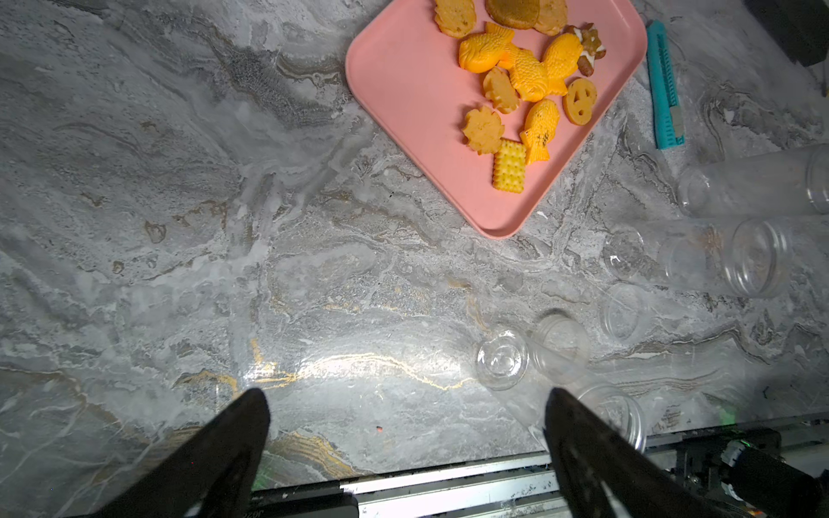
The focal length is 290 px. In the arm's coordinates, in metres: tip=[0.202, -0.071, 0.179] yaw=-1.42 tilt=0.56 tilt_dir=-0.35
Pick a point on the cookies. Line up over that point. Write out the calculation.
Cookies: at (528, 72)
Going straight down, the gripper lands at: (353, 309)
Offset right in the picture ≈ 0.166 m
Offset up in the picture ≈ 0.212 m
Picture right, in the arm's axes = (cos(yaw), sin(yaw)) = (cos(-1.42), sin(-1.42)) = (0.150, -0.989)
Picture up, in the arm's axes = (-sin(yaw), cos(yaw)) = (0.989, 0.150)
Move = offset right · picture right + offset up · picture up = 0.166 · (0.150, -0.989) + 0.212 · (0.989, 0.150) = (0.235, -0.132) m
Target = tip + move = (0.202, -0.071) + (0.235, -0.132) = (0.437, -0.203) m
Distance to move = √(0.235² + (-0.132)²) = 0.270 m
Lined up already (within 0.02 m)? 0.270 ≥ 0.02, so no
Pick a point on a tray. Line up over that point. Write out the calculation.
Tray: at (403, 99)
Going straight down, the gripper lands at: (353, 309)
Offset right in the picture ≈ 0.044 m
Offset up in the picture ≈ 0.179 m
Picture right, in the arm's axes = (cos(yaw), sin(yaw)) = (cos(-1.42), sin(-1.42)) = (0.150, -0.989)
Picture up, in the arm's axes = (-sin(yaw), cos(yaw)) = (0.989, 0.150)
Move = offset right · picture right + offset up · picture up = 0.044 · (0.150, -0.989) + 0.179 · (0.989, 0.150) = (0.184, -0.017) m
Target = tip + move = (0.202, -0.071) + (0.184, -0.017) = (0.386, -0.088) m
Distance to move = √(0.184² + (-0.017)²) = 0.185 m
Lined up already (within 0.02 m)? 0.185 ≥ 0.02, so no
